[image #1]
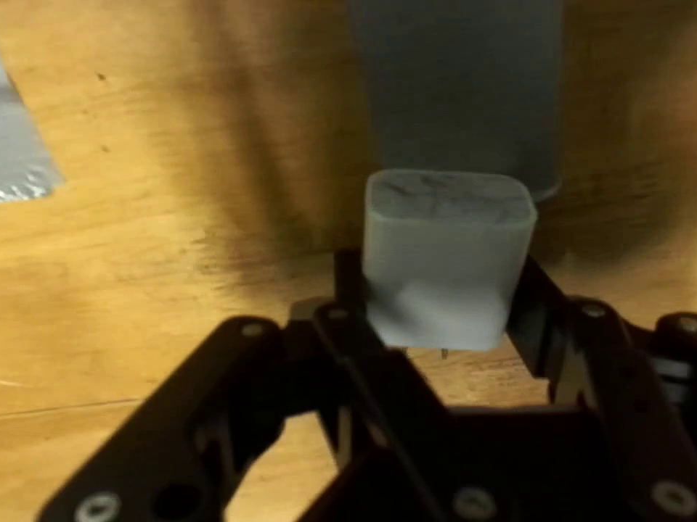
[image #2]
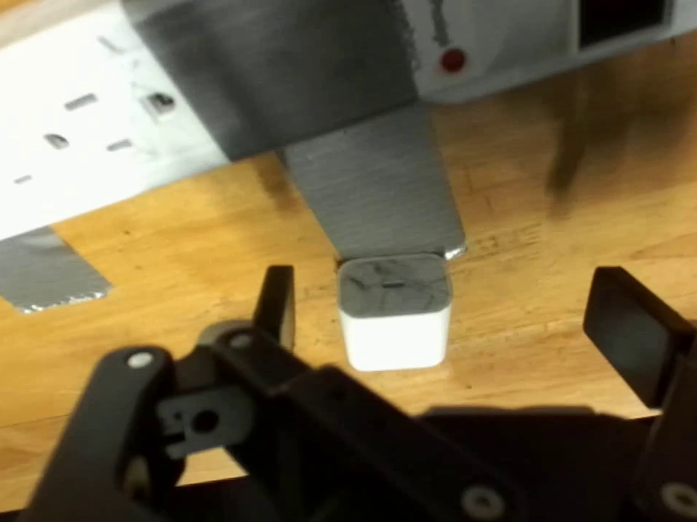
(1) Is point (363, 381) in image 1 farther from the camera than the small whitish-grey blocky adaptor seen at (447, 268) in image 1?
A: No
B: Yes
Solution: A
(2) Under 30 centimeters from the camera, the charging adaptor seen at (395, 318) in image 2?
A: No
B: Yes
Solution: B
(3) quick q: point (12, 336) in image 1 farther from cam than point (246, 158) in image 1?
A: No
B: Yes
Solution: B
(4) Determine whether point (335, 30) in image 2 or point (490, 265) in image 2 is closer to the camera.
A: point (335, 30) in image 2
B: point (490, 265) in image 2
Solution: A
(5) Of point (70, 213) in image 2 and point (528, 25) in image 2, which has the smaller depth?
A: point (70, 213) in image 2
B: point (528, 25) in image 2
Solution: B
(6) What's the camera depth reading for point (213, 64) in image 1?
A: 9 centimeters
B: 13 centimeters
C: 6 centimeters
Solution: B
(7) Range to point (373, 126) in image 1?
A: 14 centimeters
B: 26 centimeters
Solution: A
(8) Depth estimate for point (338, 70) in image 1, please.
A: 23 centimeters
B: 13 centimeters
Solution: B
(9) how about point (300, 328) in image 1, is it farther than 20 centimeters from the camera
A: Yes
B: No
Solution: B
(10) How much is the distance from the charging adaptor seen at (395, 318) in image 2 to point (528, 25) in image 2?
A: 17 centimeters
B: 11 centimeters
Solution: B
